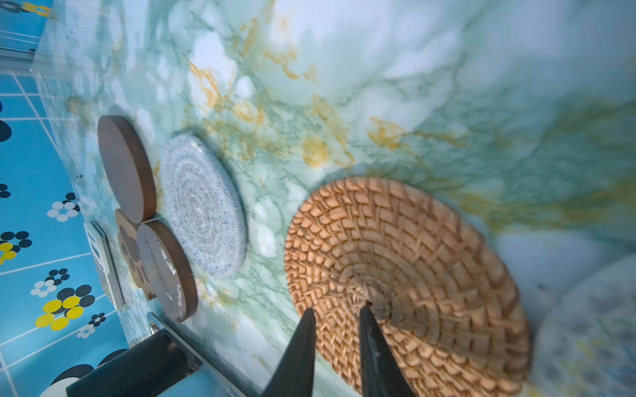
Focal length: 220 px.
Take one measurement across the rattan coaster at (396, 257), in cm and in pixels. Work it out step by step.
True span ≈ 10.4 cm
Opposite edges: (288, 286), (516, 286)
Span in the image = 516 − 288 = 228 px
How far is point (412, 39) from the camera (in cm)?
7.1
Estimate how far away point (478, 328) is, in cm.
7.6
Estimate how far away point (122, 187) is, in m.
0.243
